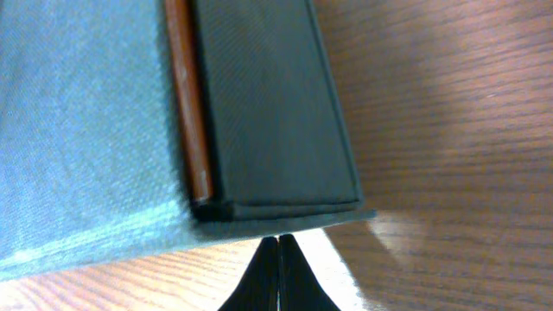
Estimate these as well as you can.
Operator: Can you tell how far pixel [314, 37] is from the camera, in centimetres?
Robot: Around 12.2 cm.
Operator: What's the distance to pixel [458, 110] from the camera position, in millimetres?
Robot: Estimated at 98 mm.
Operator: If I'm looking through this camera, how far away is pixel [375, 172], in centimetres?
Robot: 11.0 cm, roughly.
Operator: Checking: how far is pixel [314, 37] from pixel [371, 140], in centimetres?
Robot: My estimate is 5.1 cm.
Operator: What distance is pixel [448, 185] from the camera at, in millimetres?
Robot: Roughly 97 mm from the viewpoint.
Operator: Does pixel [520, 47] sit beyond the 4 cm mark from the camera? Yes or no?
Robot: yes
